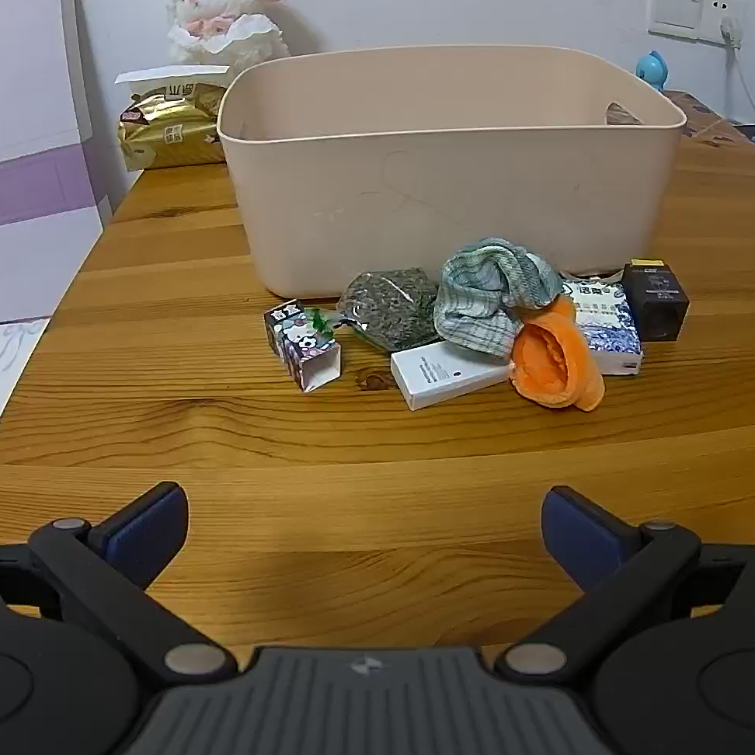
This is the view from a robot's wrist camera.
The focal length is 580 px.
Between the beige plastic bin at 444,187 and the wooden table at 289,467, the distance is 17.4 centimetres.
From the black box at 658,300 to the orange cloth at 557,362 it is 8.5 centimetres.
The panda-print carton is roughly 2.7 centimetres across.
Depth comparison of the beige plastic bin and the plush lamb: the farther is the plush lamb.
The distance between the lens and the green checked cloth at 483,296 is 28.4 centimetres.
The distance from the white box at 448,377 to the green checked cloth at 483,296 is 5.1 centimetres.
